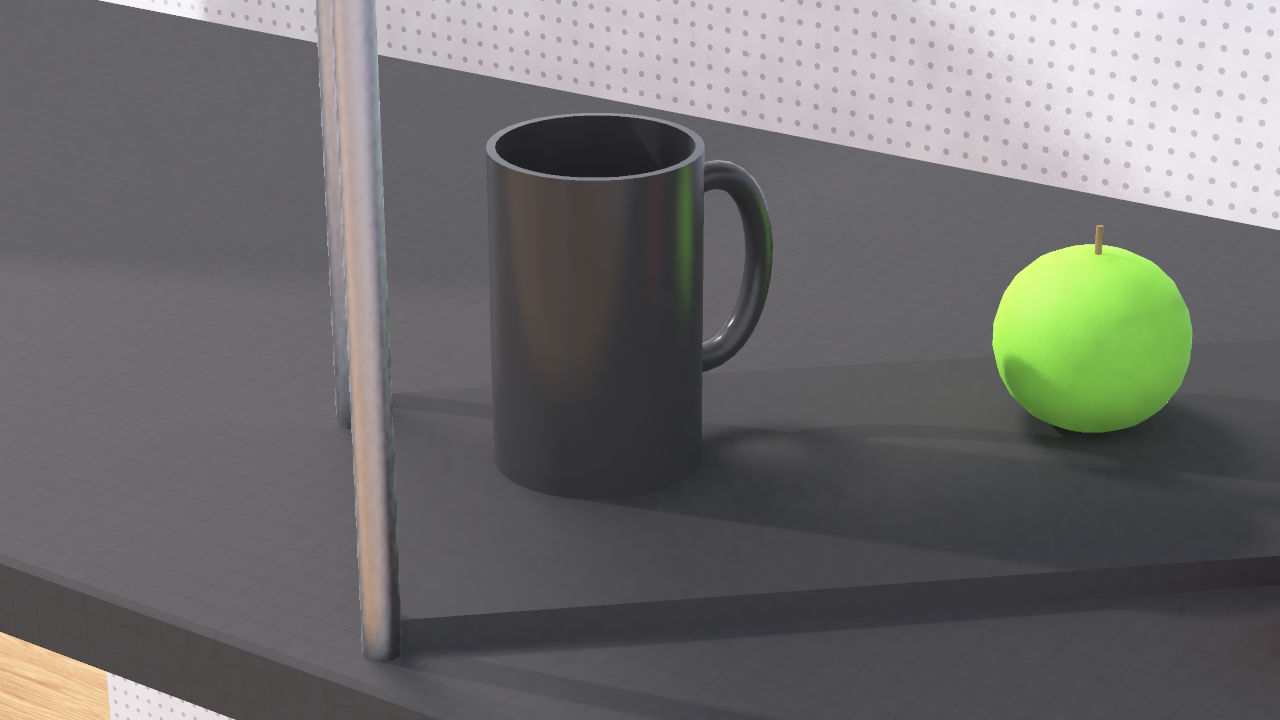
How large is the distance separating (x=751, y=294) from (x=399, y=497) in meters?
0.14

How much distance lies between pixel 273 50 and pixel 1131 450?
25.68 inches

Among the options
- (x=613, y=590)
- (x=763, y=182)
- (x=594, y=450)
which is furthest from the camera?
(x=763, y=182)

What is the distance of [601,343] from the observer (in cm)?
84.3

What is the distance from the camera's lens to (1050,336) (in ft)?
2.90

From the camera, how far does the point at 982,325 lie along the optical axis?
40.77 inches

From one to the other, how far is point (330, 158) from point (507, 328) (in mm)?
100

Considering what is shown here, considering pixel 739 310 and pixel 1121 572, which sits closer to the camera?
pixel 1121 572

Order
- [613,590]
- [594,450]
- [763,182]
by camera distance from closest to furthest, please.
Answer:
[613,590] < [594,450] < [763,182]

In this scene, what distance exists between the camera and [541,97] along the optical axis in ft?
4.33

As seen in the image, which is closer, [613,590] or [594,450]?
[613,590]

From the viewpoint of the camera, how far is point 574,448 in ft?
2.82

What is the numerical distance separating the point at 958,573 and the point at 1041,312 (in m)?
0.12

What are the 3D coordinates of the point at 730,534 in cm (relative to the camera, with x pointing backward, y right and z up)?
(-84.1, 2.9, -5.6)

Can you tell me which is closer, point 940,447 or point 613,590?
point 613,590

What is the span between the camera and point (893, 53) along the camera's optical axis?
4.715ft

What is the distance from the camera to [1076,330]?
87.9cm

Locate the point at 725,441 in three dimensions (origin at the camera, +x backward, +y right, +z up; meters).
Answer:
(-0.908, 0.030, -0.028)

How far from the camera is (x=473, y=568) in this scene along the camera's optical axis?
819 millimetres

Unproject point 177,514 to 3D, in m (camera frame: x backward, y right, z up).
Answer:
(-0.879, -0.156, -0.052)

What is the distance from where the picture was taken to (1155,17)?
4.408 feet

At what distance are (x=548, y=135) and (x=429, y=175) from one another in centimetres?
33.1

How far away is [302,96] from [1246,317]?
51.4 cm
